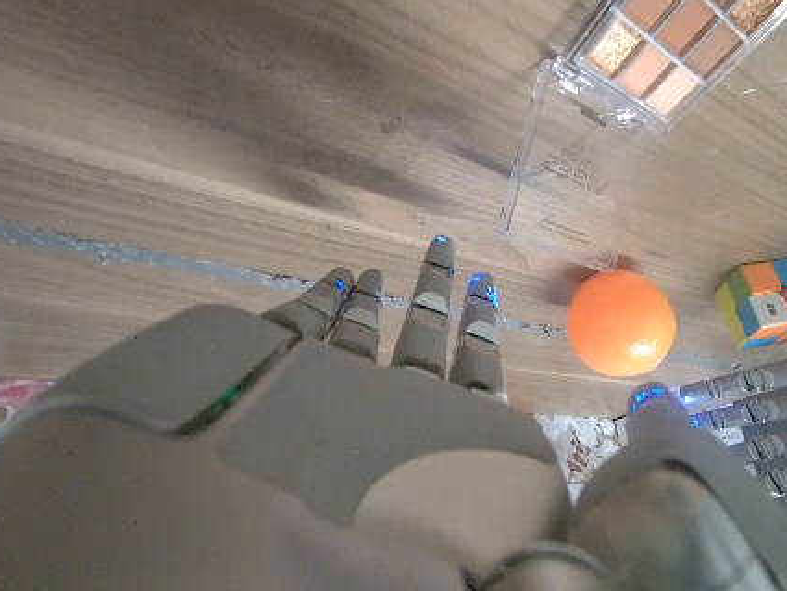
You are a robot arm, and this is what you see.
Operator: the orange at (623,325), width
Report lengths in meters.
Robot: 0.074 m
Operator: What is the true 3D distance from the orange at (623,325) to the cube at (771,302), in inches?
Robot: 5.2 in
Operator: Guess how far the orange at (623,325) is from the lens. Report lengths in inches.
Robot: 11.4 in
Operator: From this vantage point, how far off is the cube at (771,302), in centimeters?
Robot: 32.0 cm
